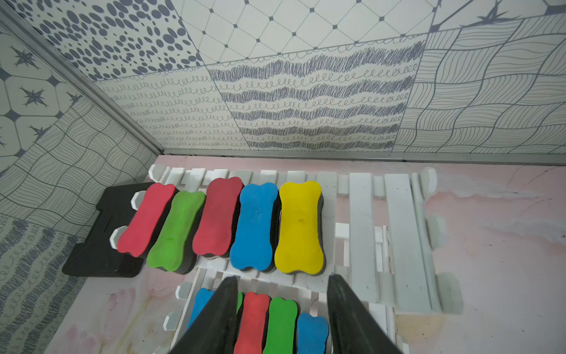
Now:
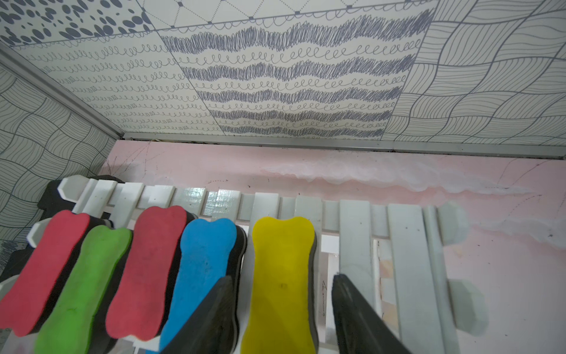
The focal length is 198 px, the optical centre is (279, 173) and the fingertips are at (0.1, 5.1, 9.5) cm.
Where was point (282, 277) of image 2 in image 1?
[300, 215]
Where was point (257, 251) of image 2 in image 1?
[284, 201]
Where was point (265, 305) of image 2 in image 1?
[290, 231]
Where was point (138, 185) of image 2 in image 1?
[202, 170]
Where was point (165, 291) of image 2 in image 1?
[231, 226]
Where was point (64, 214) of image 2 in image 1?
[156, 185]
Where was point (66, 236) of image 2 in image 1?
[160, 198]
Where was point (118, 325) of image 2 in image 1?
[201, 246]
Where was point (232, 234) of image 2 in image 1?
[274, 191]
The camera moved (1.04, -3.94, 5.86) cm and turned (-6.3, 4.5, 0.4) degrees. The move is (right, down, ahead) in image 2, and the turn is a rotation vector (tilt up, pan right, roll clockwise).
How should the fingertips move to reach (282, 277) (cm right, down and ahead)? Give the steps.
Match in image 1: (300, 215)
Lens distortion: small
Without the rotation = (300, 215) rotated by (6.3, -4.5, -0.4) degrees = (284, 192)
Parallax in y = 192 - 277 = -85 px
Pixels from centre = 192 - 173 = 19 px
Depth = (focal length × move down - pixels from centre × move ahead) / parallax = (198 × (-3.94) - 19 × 5.86) / (-85) = (-780.12 - 111.34) / (-85) = -891.46 / (-85) = 10.5 cm
Right of the camera ≈ 0.1 cm
Down from the camera ≈ 5.1 cm
Offset = (right, down, depth) - fingertips = (0.1, 5.1, 10.5) - (0.1, 5.1, 9.5) = (0.0, 0.0, 1.0) cm
Would closing now pinch that exact spot? maybe
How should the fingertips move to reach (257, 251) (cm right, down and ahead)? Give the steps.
Match in image 1: (284, 201)
Lens distortion: small
Without the rotation = (284, 201) rotated by (6.3, -4.5, -0.4) degrees = (269, 179)
Parallax in y = 179 - 251 = -72 px
Pixels from centre = 179 - 173 = 6 px
Depth = (focal length × move down - pixels from centre × move ahead) / parallax = (198 × (-3.94) - 6 × 5.86) / (-72) = (-780.12 - 35.16) / (-72) = -815.28 / (-72) = 11.3 cm
Right of the camera ≈ -1.3 cm
Down from the camera ≈ 4.1 cm
Offset = (right, down, depth) - fingertips = (-1.3, 4.1, 11.3) - (0.1, 5.1, 9.5) = (-1.4, -1.0, 1.8) cm
Would closing now pinch that exact spot? no
